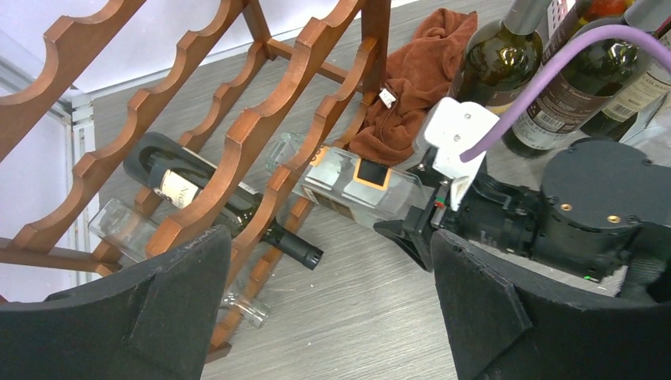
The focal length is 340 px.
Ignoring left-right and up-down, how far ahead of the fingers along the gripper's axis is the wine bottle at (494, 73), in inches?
8.7 in
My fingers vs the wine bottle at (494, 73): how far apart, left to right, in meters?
right: 0.159 m
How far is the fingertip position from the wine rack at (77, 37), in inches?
12.8 in
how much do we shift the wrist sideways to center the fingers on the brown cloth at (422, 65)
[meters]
right: 0.132 m
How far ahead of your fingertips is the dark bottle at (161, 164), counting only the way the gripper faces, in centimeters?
23.5 cm
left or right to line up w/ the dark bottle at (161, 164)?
left
